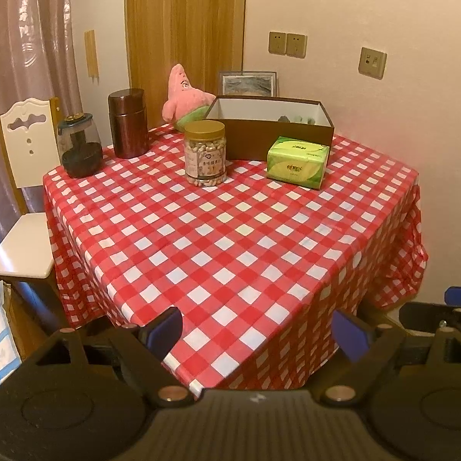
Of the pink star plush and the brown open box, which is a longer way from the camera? the pink star plush
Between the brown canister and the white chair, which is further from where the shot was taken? the white chair
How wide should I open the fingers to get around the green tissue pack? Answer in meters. 0.137 metres
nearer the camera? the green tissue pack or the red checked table the red checked table
